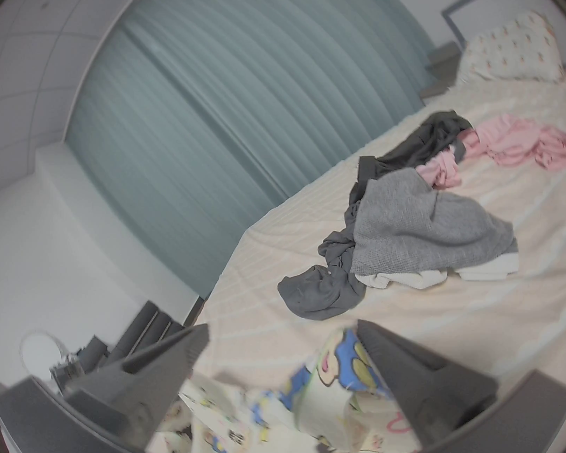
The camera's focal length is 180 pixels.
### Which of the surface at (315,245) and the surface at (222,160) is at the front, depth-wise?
the surface at (315,245)

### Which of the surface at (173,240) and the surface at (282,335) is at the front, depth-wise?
the surface at (282,335)

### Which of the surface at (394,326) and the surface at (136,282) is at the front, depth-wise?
the surface at (394,326)

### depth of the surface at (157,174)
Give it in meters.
roughly 1.42 meters

